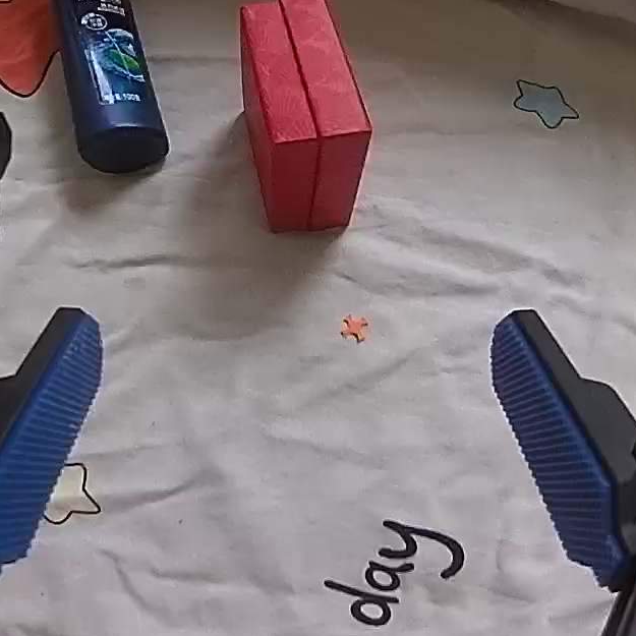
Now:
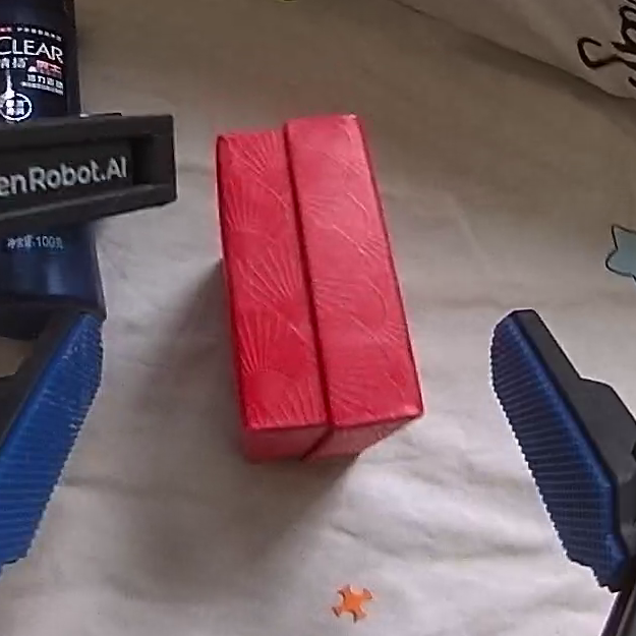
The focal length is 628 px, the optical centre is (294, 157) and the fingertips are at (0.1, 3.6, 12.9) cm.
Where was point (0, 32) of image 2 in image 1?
out of view
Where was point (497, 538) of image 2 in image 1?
[452, 280]
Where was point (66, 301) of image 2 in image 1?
[144, 131]
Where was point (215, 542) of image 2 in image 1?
[254, 290]
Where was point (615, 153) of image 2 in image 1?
[519, 35]
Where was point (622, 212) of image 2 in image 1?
[525, 72]
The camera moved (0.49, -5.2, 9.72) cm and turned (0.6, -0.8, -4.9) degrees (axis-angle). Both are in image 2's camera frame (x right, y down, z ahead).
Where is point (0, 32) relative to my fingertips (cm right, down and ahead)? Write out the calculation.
Same point in image 1: out of view, so can't triangulate
Depth: about 20.1 cm
Right of the camera: about -10.4 cm
Down from the camera: about -4.4 cm
From the fingertips = (right, down, depth) - fingertips = (-10.4, -4.4, 20.1) - (0.1, 3.6, 12.9) = (-10.5, -8.0, 7.2) cm
Between the fingers? no
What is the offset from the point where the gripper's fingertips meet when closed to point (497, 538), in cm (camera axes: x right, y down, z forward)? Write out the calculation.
Same point in image 1: (452, 280)
Lens distortion: too large to triangulate
Depth: about 15.2 cm
Right of the camera: about 5.9 cm
Down from the camera: about 11.1 cm
From the fingertips = (right, down, depth) - fingertips = (5.9, 11.1, 15.2) - (0.1, 3.6, 12.9) = (5.8, 7.5, 2.3) cm
Between the fingers? no
